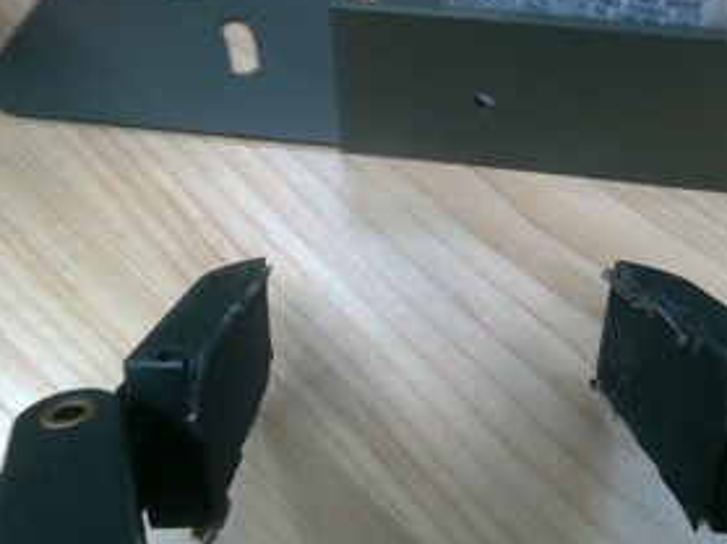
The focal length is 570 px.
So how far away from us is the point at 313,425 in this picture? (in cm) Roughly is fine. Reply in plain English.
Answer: In camera coordinates, the point at 313,425 has a depth of 11 cm.
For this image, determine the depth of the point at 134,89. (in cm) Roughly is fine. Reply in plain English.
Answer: Along the camera's viewing axis, the point at 134,89 is 15 cm out.
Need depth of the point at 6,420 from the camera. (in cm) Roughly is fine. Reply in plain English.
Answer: Seen from the camera, the point at 6,420 lies at a depth of 11 cm.
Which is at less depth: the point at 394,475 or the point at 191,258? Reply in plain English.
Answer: Of the two, the point at 394,475 and the point at 191,258, the one nearest the camera is the point at 394,475.
